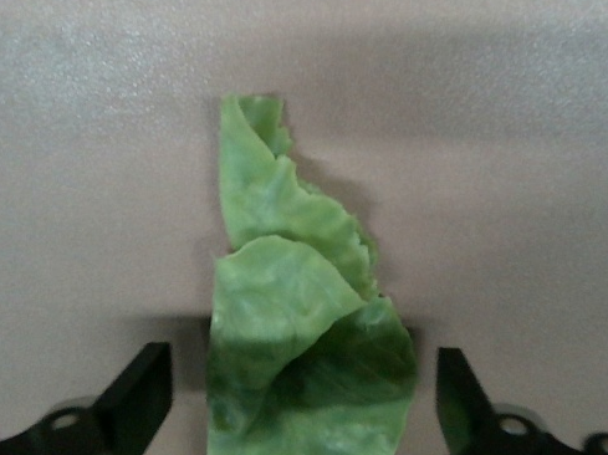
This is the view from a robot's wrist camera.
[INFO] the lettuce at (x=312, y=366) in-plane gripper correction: Right by 0.4 centimeters, up by 1.1 centimeters.
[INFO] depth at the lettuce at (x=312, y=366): 14.6 centimeters.
